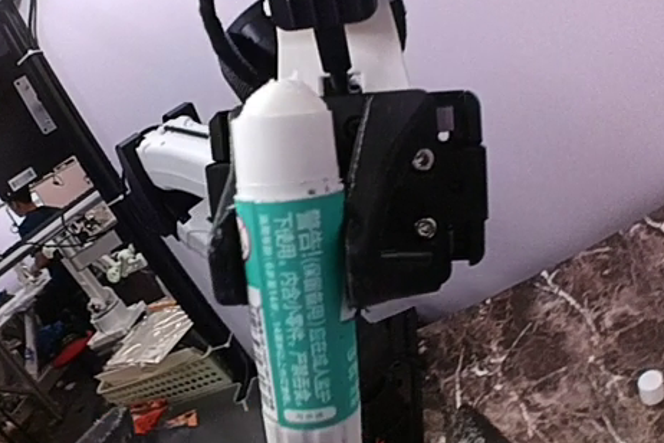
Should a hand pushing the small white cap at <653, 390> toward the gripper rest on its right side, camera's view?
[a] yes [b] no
[a]

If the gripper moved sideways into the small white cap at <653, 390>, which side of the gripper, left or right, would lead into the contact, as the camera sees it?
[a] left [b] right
[b]

